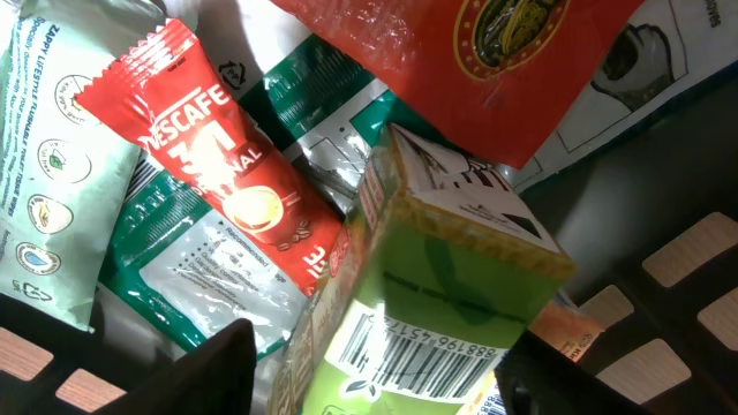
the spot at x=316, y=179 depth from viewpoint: 0.121 m
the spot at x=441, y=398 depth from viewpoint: 0.083 m
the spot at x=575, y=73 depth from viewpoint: 0.098 m
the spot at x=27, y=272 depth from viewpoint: 0.122 m
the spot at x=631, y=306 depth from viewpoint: 0.118 m
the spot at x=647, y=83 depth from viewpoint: 0.107 m
